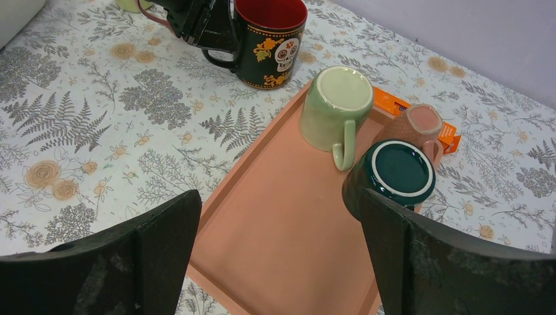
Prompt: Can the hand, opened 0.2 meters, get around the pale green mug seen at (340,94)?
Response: Yes

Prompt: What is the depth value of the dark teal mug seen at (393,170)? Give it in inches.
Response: 12.2 inches

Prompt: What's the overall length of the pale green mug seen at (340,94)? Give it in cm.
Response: 11.4 centimeters

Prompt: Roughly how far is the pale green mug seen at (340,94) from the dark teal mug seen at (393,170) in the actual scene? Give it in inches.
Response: 4.4 inches

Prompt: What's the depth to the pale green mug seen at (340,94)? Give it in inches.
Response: 13.6 inches

